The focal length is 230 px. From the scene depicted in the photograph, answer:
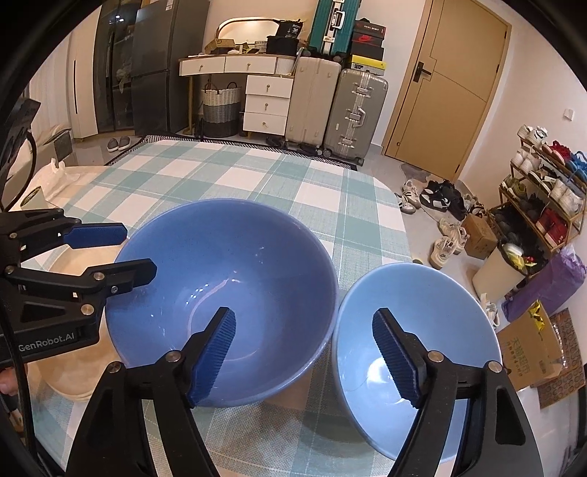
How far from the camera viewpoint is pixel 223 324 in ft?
0.31

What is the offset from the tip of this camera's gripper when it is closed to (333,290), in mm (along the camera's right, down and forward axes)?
(18, -12, 18)

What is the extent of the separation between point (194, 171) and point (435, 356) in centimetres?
46.7

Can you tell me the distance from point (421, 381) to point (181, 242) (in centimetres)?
20.1

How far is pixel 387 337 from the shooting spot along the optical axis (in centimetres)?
9.1

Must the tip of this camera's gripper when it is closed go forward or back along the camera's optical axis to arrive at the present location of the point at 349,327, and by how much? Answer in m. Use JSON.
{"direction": "forward", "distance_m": 0.033}

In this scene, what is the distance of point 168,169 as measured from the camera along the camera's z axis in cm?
38.3

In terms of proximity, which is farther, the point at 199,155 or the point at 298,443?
the point at 199,155

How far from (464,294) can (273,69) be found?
1.70 m

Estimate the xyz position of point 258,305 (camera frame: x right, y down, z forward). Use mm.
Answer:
(-43, 48, 204)

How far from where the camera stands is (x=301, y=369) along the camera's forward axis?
111mm

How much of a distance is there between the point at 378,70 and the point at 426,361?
181.3 cm

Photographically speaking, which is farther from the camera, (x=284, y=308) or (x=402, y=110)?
(x=402, y=110)

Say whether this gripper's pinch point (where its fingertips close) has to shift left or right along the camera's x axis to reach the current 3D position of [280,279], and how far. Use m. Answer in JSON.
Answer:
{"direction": "left", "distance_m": 0.022}

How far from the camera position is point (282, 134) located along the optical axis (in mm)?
1548

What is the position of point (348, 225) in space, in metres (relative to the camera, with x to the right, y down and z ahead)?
(0.069, -0.044, 0.347)

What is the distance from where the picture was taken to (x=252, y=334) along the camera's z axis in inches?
7.36

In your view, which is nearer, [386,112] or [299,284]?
[299,284]

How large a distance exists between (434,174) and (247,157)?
2281 millimetres

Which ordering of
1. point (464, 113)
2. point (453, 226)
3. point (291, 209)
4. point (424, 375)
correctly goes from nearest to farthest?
point (424, 375), point (291, 209), point (453, 226), point (464, 113)

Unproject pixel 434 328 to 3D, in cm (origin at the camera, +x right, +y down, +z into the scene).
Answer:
(13.1, 7.5, 19.0)

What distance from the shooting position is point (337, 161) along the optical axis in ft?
5.19

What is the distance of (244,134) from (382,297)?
1.89 meters

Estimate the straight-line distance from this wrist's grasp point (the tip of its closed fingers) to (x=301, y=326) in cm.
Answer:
4.0

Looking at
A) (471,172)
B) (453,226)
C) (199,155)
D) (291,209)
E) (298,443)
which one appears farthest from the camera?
(471,172)

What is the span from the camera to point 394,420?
14.6 cm

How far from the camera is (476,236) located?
42.15 inches
